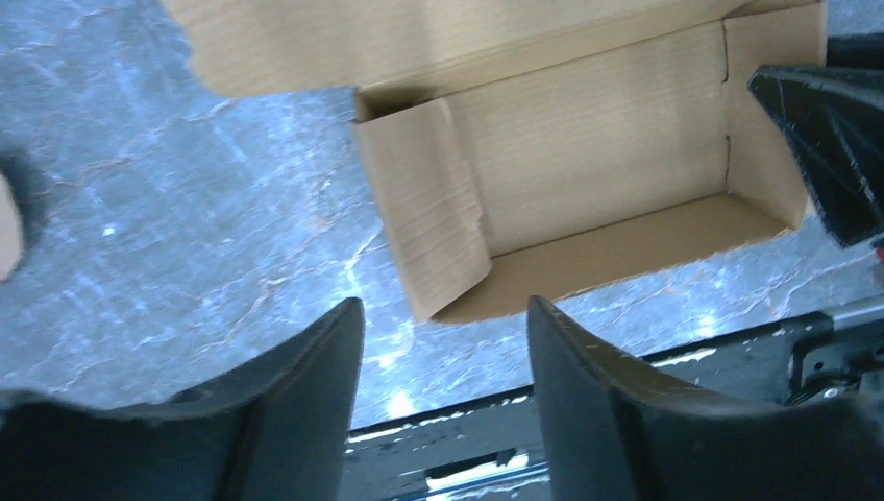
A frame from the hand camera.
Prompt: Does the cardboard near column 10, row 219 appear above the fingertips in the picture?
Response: Yes

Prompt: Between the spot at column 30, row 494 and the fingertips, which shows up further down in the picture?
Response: The spot at column 30, row 494

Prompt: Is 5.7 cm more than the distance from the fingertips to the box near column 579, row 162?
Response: No

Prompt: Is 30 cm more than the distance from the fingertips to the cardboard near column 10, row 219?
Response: Yes

